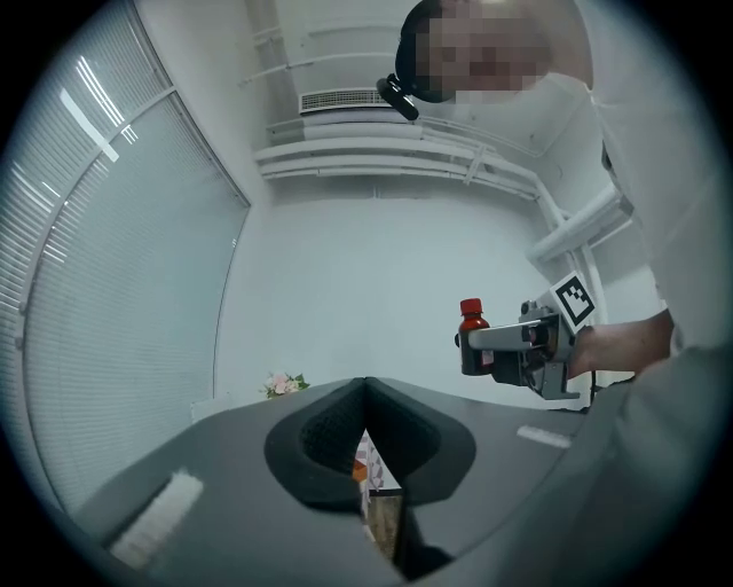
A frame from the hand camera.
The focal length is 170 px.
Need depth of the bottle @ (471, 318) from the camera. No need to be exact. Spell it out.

Twenty-two centimetres

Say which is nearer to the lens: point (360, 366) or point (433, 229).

Point (360, 366)

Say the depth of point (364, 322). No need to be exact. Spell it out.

One hundred eighteen centimetres

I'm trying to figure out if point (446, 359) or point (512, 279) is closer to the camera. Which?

Point (446, 359)

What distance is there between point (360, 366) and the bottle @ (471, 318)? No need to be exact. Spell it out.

One hundred centimetres

